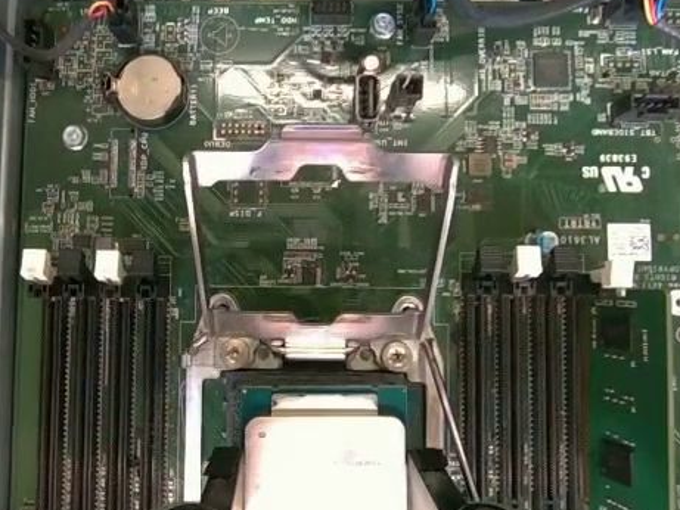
Judge whether the green motherboard near (533, 151) lies more than 34 cm away from the camera. Yes or no?
no
I want to know how far pixel (59, 3) is from the camera. In centimetres, please.
17.5 cm
Checking: how far is pixel (553, 385) from my camera right now in centimetres?
17.5 cm
Let me check the distance from pixel (78, 445) to the green motherboard near (533, 151). In centimetres, please.
16.2 cm
Let me know the depth of pixel (78, 445). In centimetres, please.
16.7 cm
Check if pixel (609, 78) is closer to camera than pixel (115, 2). Yes or no?
no
